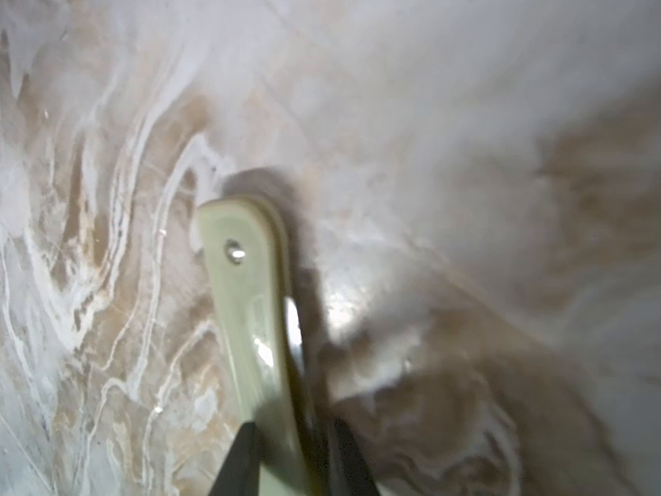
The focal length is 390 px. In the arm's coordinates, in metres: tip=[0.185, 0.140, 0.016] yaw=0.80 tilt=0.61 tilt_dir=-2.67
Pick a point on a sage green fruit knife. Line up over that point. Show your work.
Sage green fruit knife: pixel (254, 310)
Spot straight below the gripper: (296, 443)
Gap right in the picture ~ -0.010 m
Gap up in the picture ~ 0.032 m
Picture right, in the arm's axes = (cos(yaw), sin(yaw)) = (cos(0.80), sin(0.80)) = (0.697, 0.717)
Picture up, in the arm's axes = (-sin(yaw), cos(yaw)) = (-0.717, 0.697)
Move = gap right * picture right + gap up * picture up = -0.010 * (0.697, 0.717) + 0.032 * (-0.717, 0.697) = (-0.030, 0.015) m
Target = tip + move = (0.185, 0.140) + (-0.030, 0.015) = (0.155, 0.155) m
Length of the move = sqrt((-0.030)**2 + 0.015**2) = 0.034 m
Lined up to begin with (within 0.02 m)? 0.034 >= 0.02, so no
